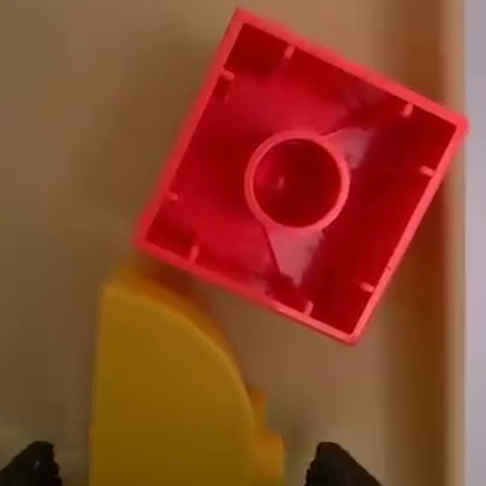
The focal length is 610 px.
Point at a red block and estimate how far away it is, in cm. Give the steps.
Pixel: (305, 171)
Endpoints: (244, 295), (354, 63)
Span in pixels = sqrt((354 - 244)**2 + (295 - 63)**2) = 257 px
Actual span ~ 3.2 cm
Depth = focal length * actual span / span in pixels = 610 * 3.2 / 257 = 7.6 cm
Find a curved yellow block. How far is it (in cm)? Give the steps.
Pixel: (184, 454)
Endpoints: (92, 445), (280, 453)
Span in pixels = sqrt((280 - 92)**2 + (453 - 445)**2) = 188 px
Actual span ~ 2.3 cm
Depth = focal length * actual span / span in pixels = 610 * 2.3 / 188 = 7.5 cm
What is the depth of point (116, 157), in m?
0.098
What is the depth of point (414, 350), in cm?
10.1
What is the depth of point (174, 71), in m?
0.096
